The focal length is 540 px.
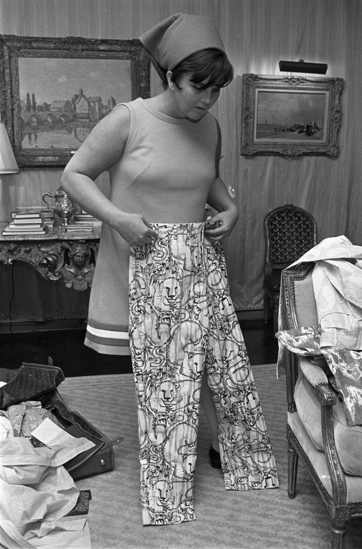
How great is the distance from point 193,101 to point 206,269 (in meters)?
0.75

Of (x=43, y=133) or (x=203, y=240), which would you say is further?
(x=43, y=133)

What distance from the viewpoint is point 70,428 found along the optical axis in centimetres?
281

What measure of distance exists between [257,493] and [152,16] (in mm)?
4172

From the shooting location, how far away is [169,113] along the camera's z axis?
2.25 meters

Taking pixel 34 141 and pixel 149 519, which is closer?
pixel 149 519

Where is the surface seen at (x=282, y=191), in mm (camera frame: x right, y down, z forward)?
(1028, -837, 5453)

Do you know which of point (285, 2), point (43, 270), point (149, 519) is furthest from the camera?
point (285, 2)

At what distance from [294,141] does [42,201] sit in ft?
8.27

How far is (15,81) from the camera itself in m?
4.73

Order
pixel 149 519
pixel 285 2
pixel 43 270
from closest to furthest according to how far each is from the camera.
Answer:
pixel 149 519 < pixel 43 270 < pixel 285 2

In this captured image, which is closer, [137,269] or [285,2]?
[137,269]

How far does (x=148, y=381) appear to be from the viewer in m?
2.36

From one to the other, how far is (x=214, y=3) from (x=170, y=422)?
4103 millimetres

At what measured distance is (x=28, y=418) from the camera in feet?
9.11

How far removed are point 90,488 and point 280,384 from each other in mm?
1695

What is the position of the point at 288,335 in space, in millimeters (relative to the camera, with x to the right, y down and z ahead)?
(455, 260, 2285)

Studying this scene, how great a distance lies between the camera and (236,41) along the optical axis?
5.07 m

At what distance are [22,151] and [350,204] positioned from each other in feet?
10.8

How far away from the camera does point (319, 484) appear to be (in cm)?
210

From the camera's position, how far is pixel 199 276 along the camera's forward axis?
7.93ft

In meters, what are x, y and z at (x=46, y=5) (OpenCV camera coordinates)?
(-1.18, -2.35, 4.71)

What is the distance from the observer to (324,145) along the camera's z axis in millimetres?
5402
